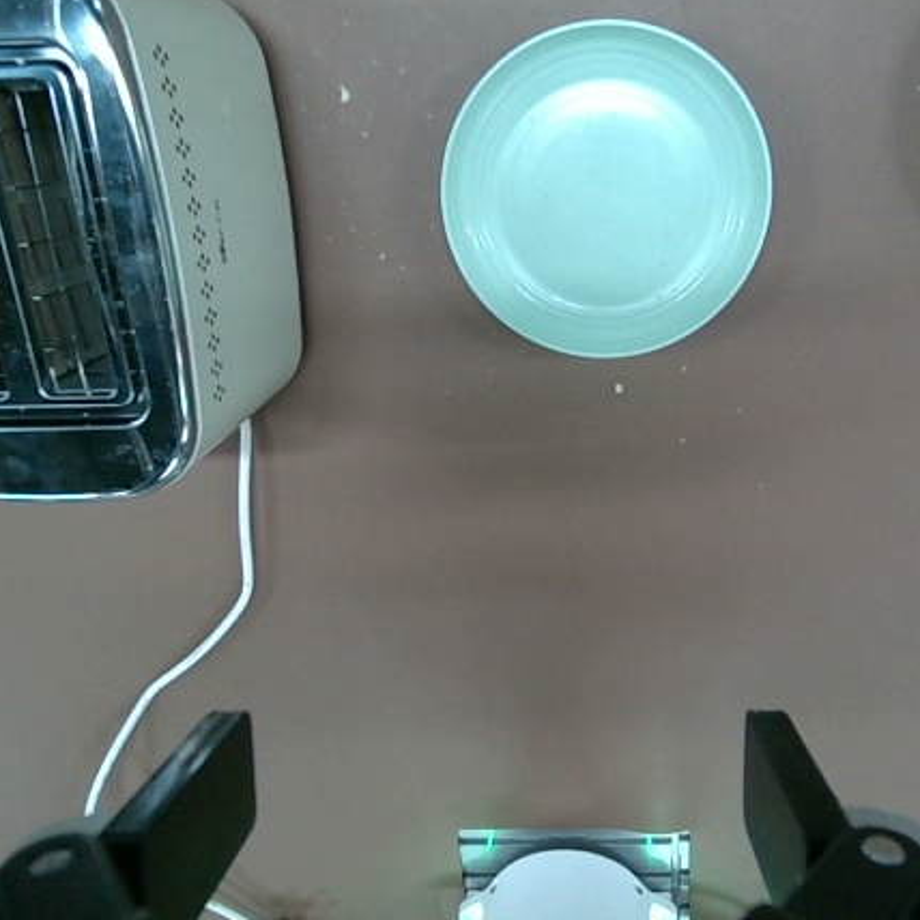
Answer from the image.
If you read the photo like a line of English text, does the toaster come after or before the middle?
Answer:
Before
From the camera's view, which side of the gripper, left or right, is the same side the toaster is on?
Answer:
Left
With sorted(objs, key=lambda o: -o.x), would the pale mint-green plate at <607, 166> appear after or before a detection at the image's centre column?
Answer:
Before
